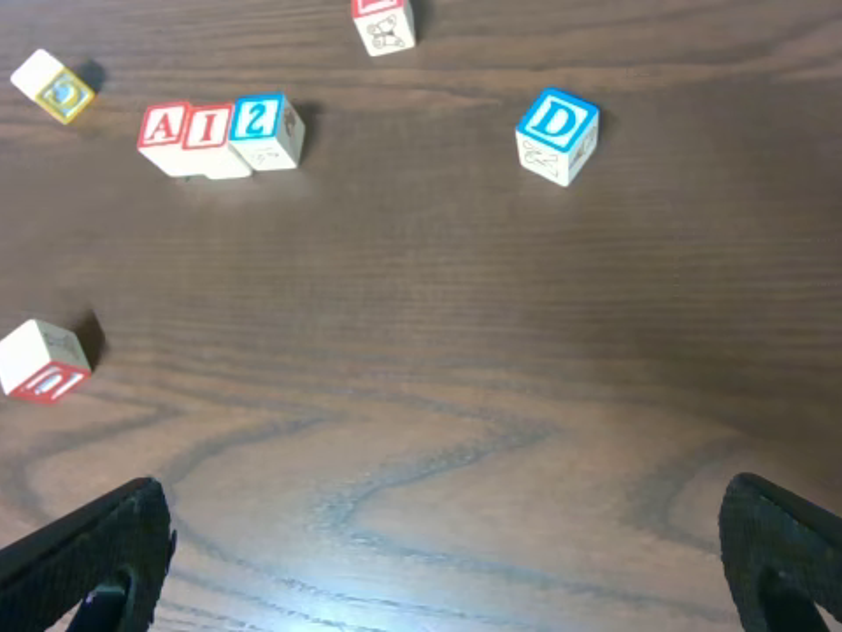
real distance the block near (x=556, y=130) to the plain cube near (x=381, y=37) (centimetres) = 13.7
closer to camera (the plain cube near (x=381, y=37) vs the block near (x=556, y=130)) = block
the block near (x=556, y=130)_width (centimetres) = 4.0
